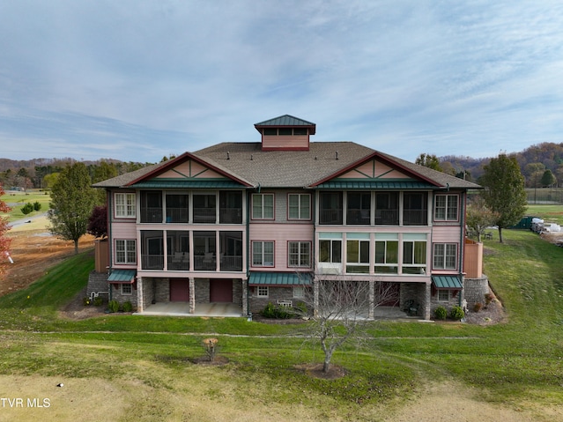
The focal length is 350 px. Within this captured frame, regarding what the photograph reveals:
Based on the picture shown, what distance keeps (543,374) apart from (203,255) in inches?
757

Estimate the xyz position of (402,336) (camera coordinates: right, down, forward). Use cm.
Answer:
(656, 680, 1888)

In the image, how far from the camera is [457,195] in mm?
21498

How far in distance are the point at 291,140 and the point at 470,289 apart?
54.6 feet

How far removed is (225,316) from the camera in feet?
70.6

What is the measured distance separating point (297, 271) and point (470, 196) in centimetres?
5348

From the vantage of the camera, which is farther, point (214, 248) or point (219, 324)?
point (214, 248)

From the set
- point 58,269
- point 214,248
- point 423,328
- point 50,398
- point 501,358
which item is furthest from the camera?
point 58,269

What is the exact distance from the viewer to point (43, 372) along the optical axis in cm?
1247

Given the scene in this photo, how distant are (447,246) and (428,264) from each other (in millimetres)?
1775

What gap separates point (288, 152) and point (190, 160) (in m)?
8.62

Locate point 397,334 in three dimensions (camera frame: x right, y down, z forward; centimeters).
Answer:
(637, 675, 1902)

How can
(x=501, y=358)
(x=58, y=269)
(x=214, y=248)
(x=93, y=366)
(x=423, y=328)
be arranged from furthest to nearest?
(x=58, y=269) > (x=214, y=248) > (x=423, y=328) > (x=501, y=358) > (x=93, y=366)

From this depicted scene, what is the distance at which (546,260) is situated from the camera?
29342 millimetres

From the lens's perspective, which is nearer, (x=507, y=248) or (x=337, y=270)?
(x=337, y=270)

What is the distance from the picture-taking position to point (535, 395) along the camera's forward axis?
12.0 metres

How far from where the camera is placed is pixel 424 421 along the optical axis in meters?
10.4

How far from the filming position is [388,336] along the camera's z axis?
1866cm

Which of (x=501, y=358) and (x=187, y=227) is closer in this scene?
(x=501, y=358)

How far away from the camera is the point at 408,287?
2303cm

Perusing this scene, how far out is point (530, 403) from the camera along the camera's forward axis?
1143cm

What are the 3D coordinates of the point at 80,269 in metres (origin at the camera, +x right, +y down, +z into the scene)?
(-16.27, 4.71, 28.09)

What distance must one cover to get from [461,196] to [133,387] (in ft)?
65.7
